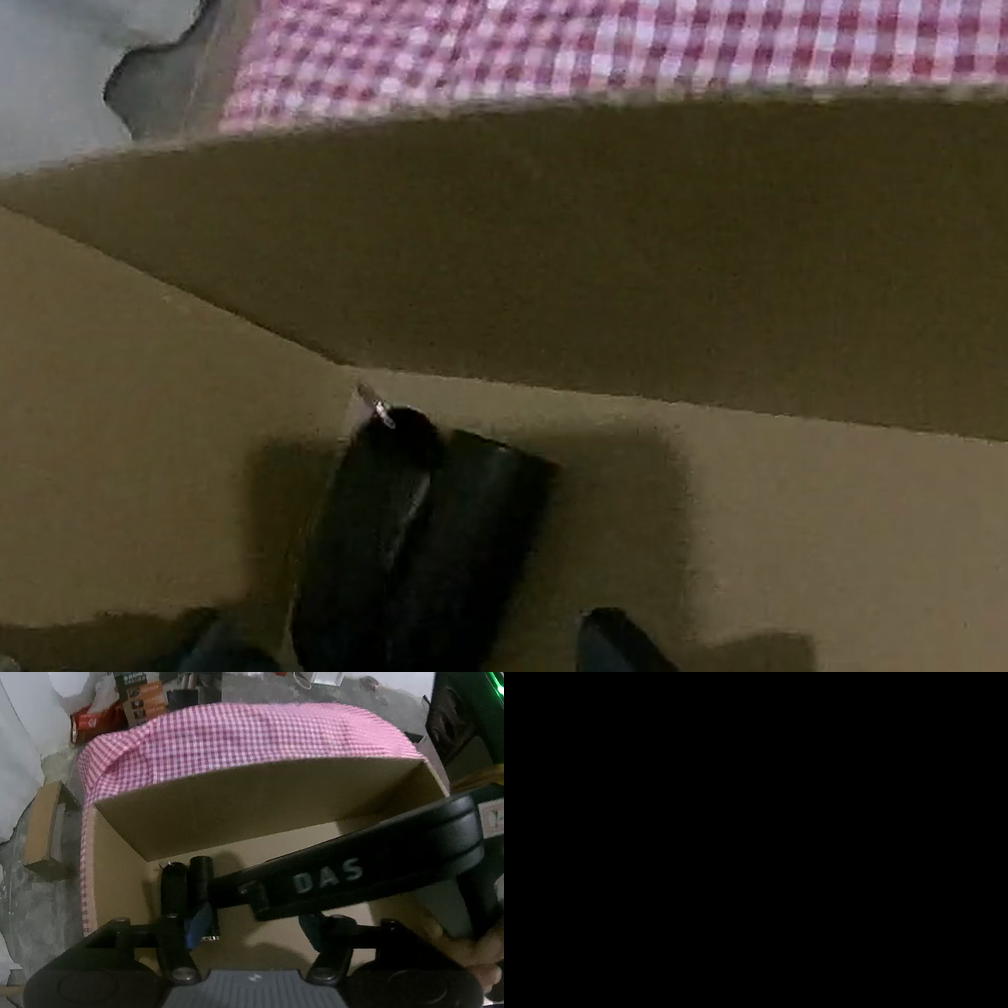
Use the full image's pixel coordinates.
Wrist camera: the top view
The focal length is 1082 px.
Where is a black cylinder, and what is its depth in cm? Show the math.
Pixel: (436, 625)
Edge pixels: (384, 605), (493, 646)
Apparent size = √((493 - 384)² + (646 - 605)²) = 116 px
Physical size ≈ 2.4 cm
Distance = focal length · physical size / apparent size = 1082 · 2.4 / 116 = 22.4 cm
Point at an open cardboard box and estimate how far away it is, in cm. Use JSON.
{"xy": [818, 598], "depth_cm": 18.6}
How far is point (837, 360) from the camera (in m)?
0.163
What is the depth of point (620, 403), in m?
0.221
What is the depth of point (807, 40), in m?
0.216
